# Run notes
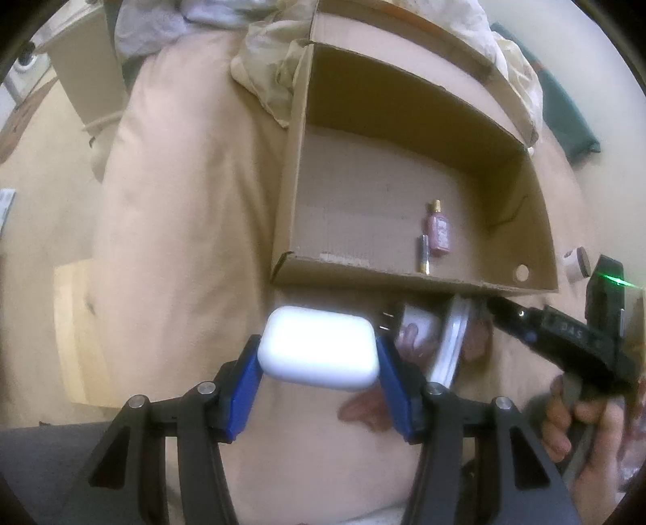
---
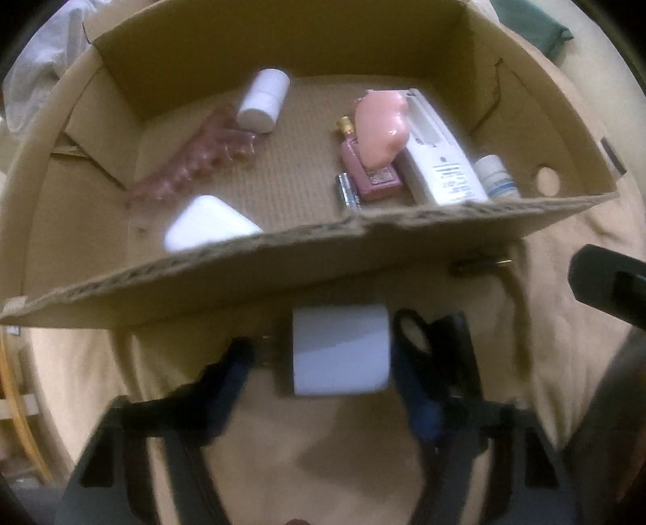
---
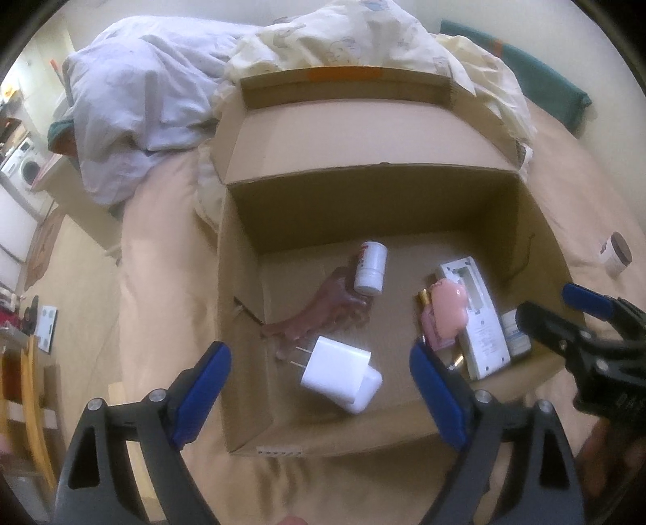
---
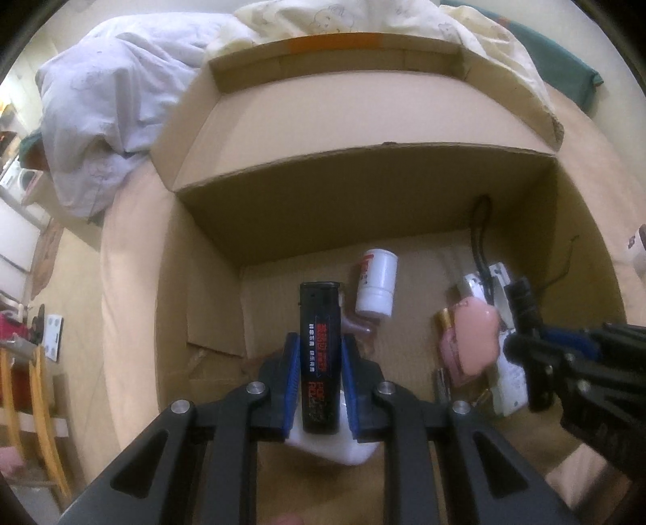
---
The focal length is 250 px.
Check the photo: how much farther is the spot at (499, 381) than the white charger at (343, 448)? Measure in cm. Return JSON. {"estimate_cm": 2.5}
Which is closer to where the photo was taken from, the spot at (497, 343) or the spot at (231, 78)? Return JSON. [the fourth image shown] {"estimate": "spot at (497, 343)"}
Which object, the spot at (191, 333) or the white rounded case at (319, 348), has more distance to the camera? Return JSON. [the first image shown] {"estimate": "spot at (191, 333)"}
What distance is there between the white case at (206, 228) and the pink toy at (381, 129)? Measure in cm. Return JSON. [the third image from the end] {"estimate_cm": 10.2}
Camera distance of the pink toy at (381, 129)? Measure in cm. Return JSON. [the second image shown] {"estimate_cm": 11.0}
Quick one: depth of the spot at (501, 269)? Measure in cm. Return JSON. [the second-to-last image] {"estimate_cm": 23.4}
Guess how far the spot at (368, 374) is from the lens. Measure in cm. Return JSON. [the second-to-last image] {"estimate_cm": 19.0}
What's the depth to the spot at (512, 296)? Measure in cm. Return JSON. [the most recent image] {"estimate_cm": 10.9}
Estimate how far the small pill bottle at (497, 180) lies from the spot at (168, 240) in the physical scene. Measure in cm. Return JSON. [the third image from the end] {"estimate_cm": 20.4}
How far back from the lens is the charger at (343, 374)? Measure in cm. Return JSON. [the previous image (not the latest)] {"estimate_cm": 16.5}
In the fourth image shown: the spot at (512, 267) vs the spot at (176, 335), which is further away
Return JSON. {"estimate": "spot at (512, 267)"}
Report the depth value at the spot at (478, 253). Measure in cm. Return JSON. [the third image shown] {"estimate_cm": 25.2}
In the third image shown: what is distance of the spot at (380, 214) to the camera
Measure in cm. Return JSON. {"estimate_cm": 22.7}
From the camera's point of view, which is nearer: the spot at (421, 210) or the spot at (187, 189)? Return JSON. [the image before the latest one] {"estimate": "spot at (421, 210)"}
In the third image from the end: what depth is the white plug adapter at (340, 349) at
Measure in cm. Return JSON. {"estimate_cm": 9.9}
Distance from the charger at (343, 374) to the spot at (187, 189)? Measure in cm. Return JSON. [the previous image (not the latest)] {"estimate_cm": 33.2}
